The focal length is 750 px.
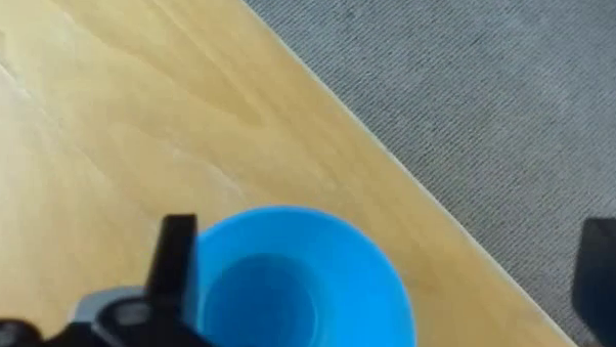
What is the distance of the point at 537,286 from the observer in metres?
1.106

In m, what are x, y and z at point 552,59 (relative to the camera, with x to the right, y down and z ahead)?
(0.360, -0.169, 1.151)

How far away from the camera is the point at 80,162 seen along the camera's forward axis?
300 mm

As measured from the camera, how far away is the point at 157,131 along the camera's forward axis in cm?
30.5

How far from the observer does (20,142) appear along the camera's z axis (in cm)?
29.8

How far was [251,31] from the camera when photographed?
1.031ft

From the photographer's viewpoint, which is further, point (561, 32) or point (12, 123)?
point (561, 32)

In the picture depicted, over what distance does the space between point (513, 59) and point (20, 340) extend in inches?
43.71

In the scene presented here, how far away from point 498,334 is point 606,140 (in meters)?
0.917

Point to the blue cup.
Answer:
[345,306]

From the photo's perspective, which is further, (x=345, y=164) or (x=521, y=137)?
(x=521, y=137)

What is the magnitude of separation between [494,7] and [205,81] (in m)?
0.921

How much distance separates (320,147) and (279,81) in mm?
33

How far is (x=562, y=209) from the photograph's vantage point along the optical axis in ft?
3.694

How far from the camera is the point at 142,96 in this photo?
1.003 ft

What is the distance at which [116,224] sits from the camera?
0.299 metres

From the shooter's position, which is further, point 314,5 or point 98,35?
point 314,5

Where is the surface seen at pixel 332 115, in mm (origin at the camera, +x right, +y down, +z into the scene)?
(10, -24, 314)
